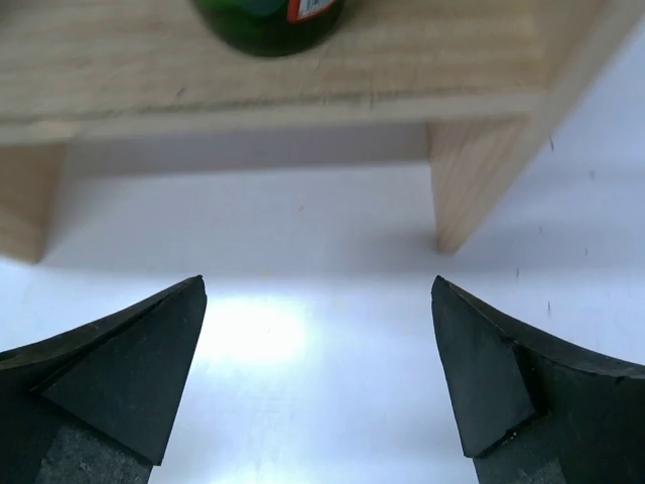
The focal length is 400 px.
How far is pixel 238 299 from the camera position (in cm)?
34.0

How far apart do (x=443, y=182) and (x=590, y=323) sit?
16.4 centimetres

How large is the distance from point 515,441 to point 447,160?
0.245m

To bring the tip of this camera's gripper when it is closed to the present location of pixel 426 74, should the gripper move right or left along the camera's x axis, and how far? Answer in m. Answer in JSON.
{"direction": "right", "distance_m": 0.041}

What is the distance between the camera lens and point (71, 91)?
0.153 metres

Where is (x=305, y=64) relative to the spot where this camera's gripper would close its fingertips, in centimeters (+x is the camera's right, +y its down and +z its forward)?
(-0.4, -8.5, 0.0)

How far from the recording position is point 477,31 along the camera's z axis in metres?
0.148

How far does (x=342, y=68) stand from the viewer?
14.8 cm

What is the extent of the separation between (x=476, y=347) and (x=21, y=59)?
7.86 inches

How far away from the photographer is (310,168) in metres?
0.372

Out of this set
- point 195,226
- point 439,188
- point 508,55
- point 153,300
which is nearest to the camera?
point 153,300

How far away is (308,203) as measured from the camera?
1.188 ft

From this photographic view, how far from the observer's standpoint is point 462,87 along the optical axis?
0.143m

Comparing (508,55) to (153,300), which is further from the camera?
(508,55)

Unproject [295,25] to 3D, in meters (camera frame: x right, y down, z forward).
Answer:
(-0.013, -0.077, 0.141)

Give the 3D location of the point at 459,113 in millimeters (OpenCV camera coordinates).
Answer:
(49, -48, 150)

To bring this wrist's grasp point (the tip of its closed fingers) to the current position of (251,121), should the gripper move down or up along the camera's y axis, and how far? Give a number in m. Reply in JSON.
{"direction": "up", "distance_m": 0.064}

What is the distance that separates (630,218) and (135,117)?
384mm

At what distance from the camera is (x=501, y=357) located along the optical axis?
0.267 feet

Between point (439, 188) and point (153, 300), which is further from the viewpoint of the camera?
point (439, 188)

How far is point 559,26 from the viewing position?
133mm

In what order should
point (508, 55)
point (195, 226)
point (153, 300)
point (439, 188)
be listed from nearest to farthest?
point (153, 300), point (508, 55), point (439, 188), point (195, 226)

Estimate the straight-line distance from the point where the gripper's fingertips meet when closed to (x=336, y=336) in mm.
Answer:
187

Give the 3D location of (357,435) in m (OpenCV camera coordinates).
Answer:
(0.020, 0.150, 0.303)

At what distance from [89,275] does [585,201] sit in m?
0.447

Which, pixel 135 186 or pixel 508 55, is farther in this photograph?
pixel 135 186

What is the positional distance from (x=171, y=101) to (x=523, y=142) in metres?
0.147
